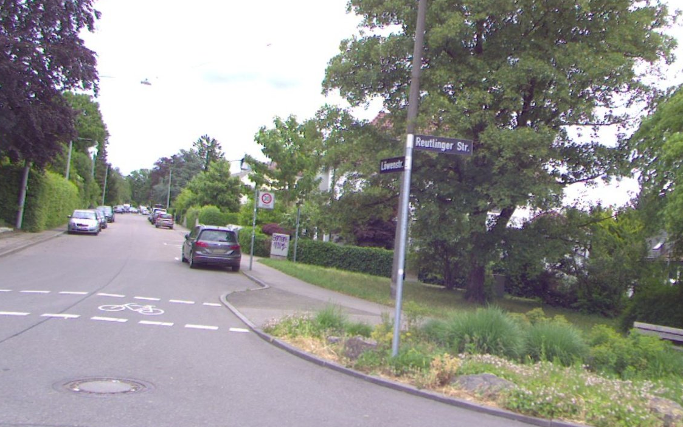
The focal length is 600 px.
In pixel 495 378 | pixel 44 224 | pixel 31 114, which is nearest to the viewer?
pixel 495 378

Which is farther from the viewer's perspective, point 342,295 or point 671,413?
point 342,295

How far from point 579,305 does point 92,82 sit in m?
25.5

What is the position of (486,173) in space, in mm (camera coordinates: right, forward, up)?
(4583, 18545, 1220)

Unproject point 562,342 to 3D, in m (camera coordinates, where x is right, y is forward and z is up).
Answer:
(3.58, 9.23, -1.99)

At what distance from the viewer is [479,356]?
7.21 metres

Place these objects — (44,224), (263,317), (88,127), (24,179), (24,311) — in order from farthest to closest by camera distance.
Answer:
(88,127), (44,224), (24,179), (263,317), (24,311)

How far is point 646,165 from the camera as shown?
17.2 m

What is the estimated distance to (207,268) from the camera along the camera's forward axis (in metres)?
23.8

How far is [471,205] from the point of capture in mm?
18297

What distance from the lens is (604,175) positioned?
57.3ft

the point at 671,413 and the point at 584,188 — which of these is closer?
the point at 671,413

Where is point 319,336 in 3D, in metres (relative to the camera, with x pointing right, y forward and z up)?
(-0.32, 9.54, -1.88)

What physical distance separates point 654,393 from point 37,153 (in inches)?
1250

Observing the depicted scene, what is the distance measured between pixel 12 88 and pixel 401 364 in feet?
88.1

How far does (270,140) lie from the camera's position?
44.9m

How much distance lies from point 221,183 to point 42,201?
41185mm

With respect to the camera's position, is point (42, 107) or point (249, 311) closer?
point (249, 311)

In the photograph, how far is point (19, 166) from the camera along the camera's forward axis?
117 feet

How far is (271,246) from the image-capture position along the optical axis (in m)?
33.4

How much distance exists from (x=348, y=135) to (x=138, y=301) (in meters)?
12.0

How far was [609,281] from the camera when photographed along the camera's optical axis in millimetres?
24646

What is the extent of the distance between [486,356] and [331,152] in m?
14.1
